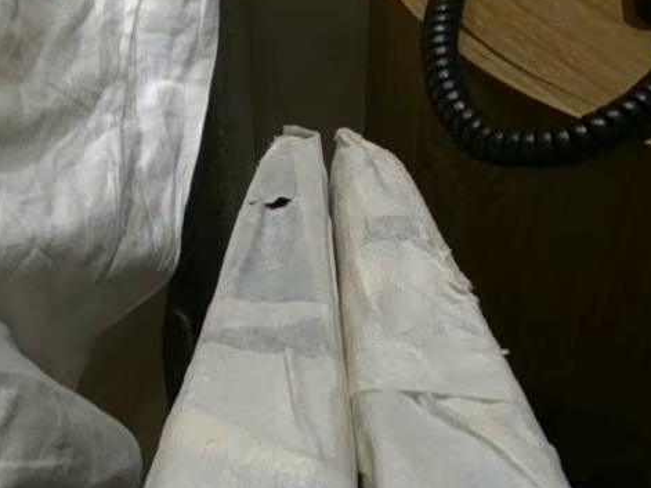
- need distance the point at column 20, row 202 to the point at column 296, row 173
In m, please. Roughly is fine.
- Approximately 0.20 m.
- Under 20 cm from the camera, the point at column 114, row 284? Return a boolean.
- False
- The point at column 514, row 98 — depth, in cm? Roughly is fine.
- 37 cm or so.
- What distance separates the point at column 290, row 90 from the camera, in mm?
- I'd say 877 mm.
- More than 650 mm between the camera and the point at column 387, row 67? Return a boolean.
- False
